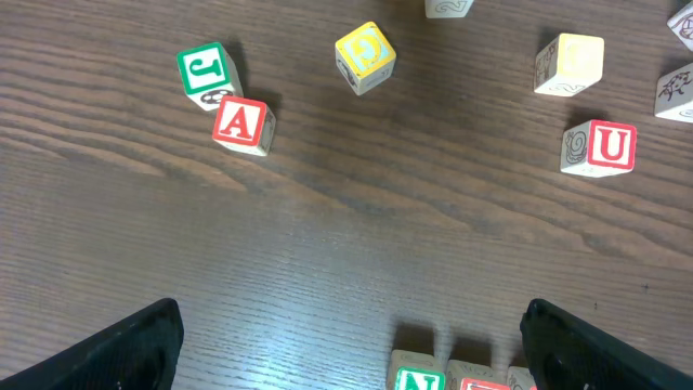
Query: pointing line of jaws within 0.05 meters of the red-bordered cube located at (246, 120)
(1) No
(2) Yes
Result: 1
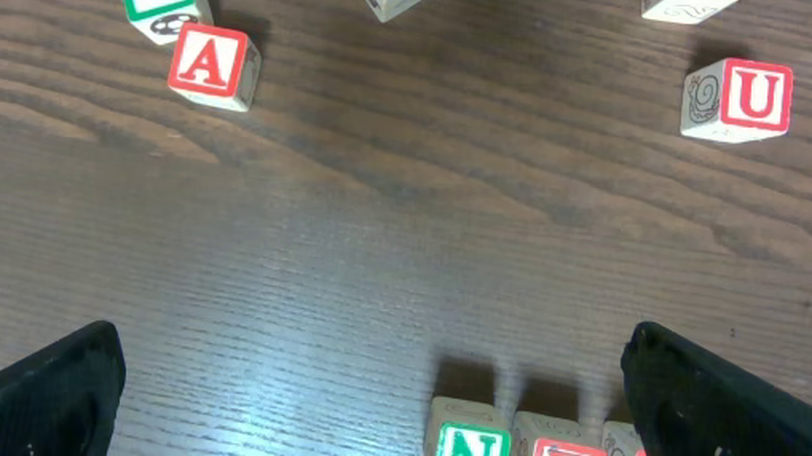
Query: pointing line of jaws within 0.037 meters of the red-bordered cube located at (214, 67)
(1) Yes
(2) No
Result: 2
